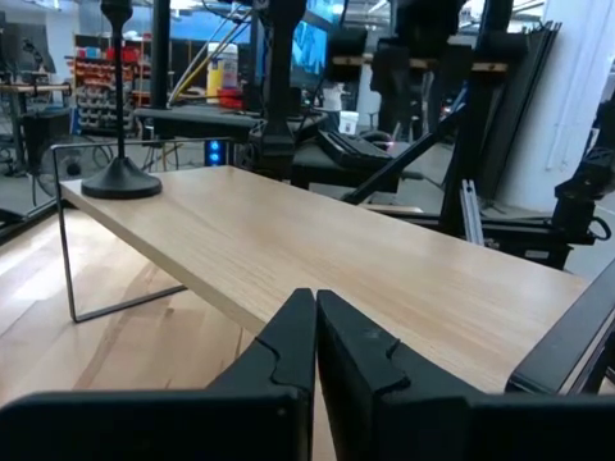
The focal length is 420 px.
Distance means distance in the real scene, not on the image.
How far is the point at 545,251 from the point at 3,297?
864 mm

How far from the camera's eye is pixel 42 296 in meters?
0.377

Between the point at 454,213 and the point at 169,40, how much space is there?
0.795 m

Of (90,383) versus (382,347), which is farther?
(90,383)

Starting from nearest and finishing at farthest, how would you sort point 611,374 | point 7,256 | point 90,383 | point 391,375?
1. point 391,375
2. point 90,383
3. point 611,374
4. point 7,256

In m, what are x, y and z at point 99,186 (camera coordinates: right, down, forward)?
(-0.160, -0.034, 0.308)

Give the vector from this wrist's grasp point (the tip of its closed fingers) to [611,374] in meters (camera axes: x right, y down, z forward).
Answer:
(0.232, 0.092, 0.224)

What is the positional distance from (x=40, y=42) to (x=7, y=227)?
101.35 inches

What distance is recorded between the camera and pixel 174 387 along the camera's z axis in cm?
28.6

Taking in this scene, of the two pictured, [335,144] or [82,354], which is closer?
[82,354]

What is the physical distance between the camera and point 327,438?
261mm

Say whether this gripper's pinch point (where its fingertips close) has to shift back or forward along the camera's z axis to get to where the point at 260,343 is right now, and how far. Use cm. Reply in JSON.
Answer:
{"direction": "back", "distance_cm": 3.6}

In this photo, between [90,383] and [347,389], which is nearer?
[347,389]

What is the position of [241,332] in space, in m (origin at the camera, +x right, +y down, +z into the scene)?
(-0.057, 0.087, 0.350)

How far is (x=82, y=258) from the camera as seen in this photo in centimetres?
44.6

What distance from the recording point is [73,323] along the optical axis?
344 mm

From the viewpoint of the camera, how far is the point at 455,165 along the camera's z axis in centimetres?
74.3

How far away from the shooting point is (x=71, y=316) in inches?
13.87

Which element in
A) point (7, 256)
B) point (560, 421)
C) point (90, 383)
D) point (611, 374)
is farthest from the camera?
point (7, 256)

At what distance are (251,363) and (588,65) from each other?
286.9cm

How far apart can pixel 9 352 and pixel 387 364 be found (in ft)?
1.153

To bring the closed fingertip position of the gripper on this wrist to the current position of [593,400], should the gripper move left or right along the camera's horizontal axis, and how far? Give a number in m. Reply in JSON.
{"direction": "right", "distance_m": 0.022}

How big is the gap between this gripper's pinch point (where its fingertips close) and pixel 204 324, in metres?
0.270

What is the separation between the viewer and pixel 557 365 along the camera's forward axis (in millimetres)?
122

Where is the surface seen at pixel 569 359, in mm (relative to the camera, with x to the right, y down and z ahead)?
(77, 38, 126)

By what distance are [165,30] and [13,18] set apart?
2.098 metres

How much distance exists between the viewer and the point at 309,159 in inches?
30.14
